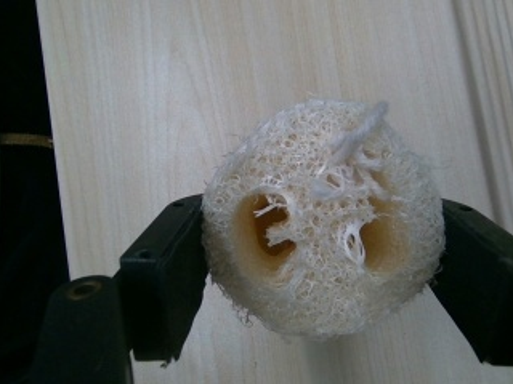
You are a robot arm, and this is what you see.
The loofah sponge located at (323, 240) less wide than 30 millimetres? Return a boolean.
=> False
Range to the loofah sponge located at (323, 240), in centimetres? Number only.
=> 7.4
